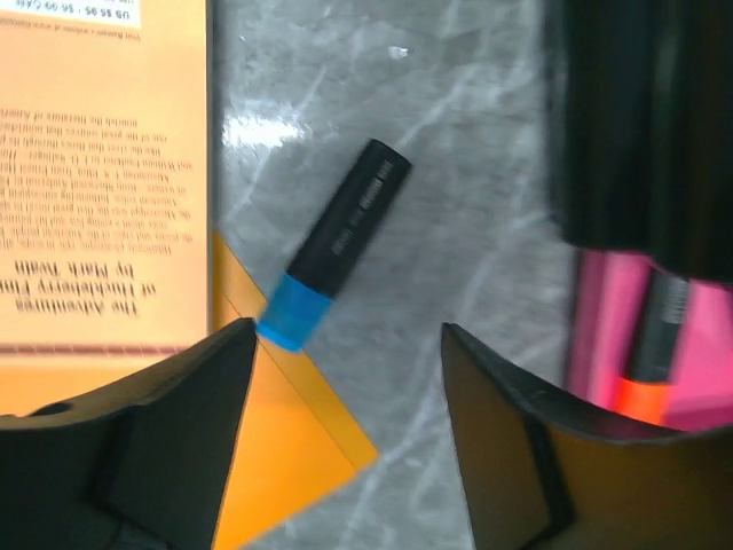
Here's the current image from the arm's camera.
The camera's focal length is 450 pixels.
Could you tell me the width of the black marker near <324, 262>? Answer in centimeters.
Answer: 2.5 cm.
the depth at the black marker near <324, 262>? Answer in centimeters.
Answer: 20.5 cm.
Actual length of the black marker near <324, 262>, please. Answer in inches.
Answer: 4.1 in.
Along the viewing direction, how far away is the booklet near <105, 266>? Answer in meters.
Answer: 0.184 m.
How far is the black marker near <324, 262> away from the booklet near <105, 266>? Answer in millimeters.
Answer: 91 mm.
